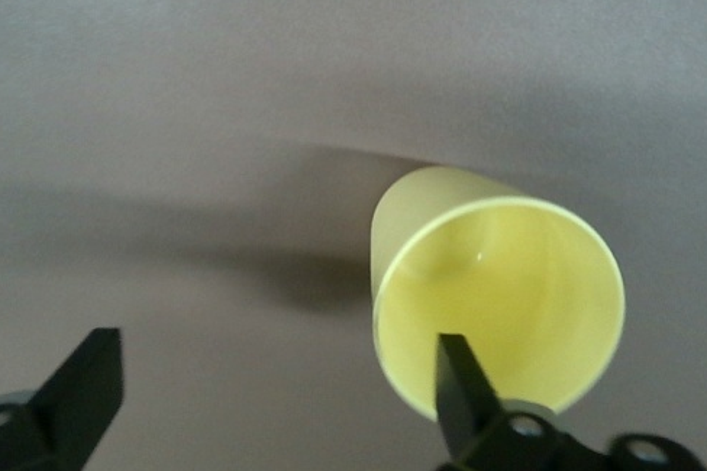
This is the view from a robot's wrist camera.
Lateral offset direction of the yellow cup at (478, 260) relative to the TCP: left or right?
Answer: That's right.
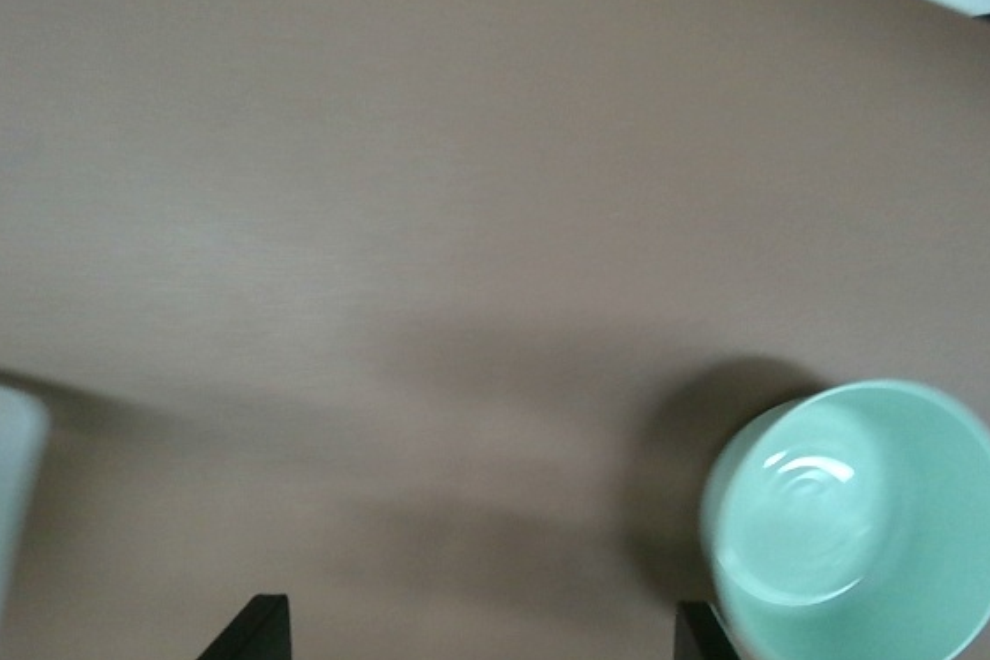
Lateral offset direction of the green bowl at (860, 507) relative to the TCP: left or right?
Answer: That's right.
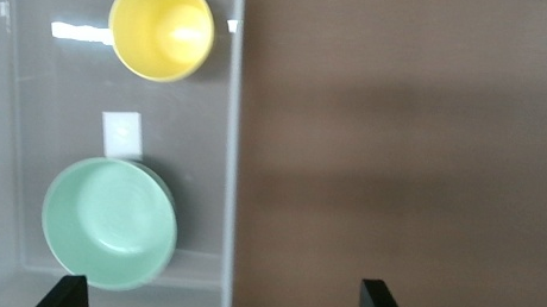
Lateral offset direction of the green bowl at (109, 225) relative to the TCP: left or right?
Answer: That's left.
